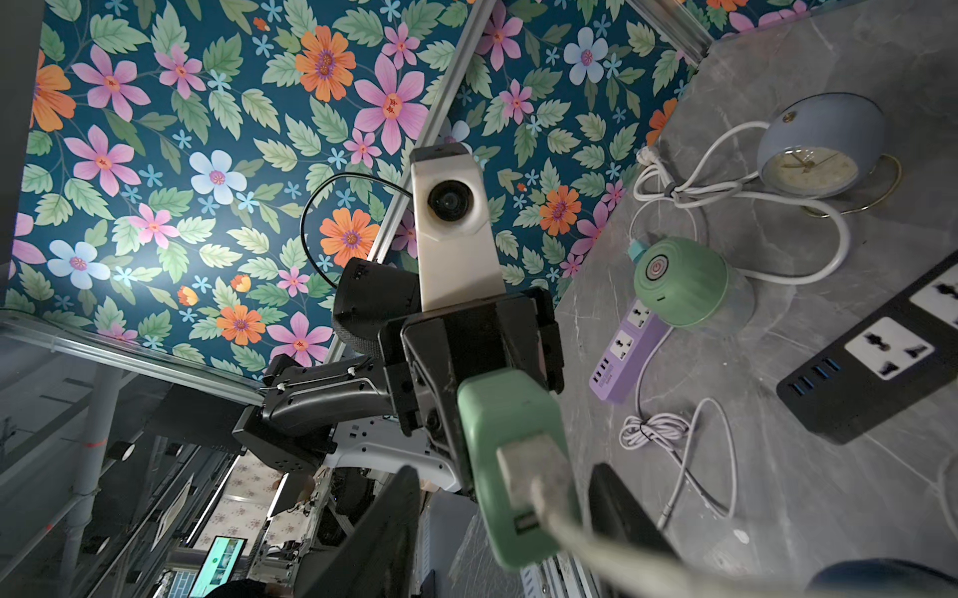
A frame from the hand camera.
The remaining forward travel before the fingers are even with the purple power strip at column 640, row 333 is 32.9 cm.
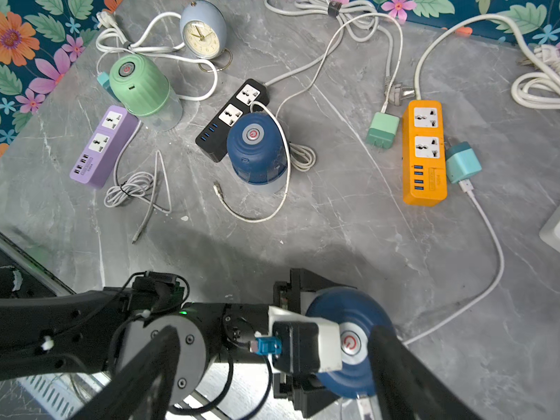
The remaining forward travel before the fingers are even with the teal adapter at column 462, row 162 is 26.6 cm.
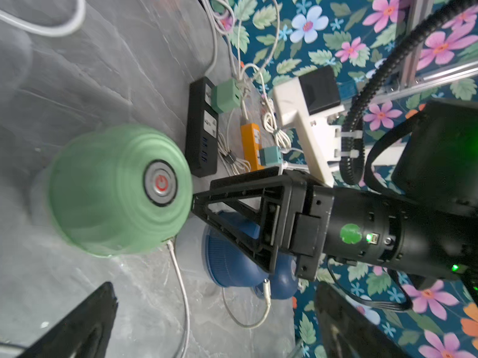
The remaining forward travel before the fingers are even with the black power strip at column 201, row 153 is 22.9 cm.
